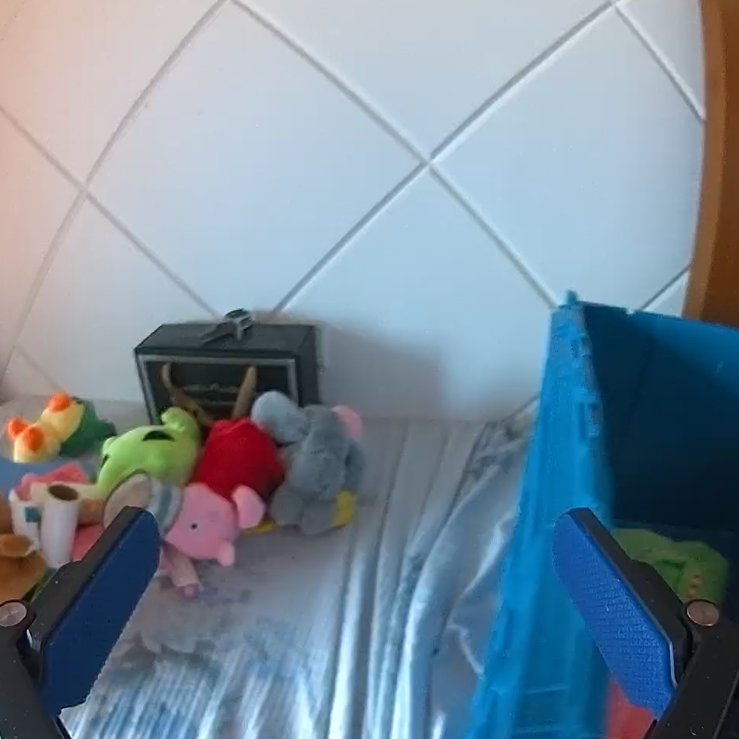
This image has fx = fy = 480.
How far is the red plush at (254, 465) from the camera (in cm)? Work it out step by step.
True size ≈ 10.2 cm
Endpoints: (204, 445), (284, 477)
Size in the image = √((284 − 204)² + (477 − 445)²) = 86 px
Distance from the camera = focal length × true size / size in the image = 480 × 10.2 / 86 = 56.9 cm
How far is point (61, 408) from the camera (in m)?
0.651
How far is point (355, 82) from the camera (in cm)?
61.3
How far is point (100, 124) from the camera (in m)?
0.649
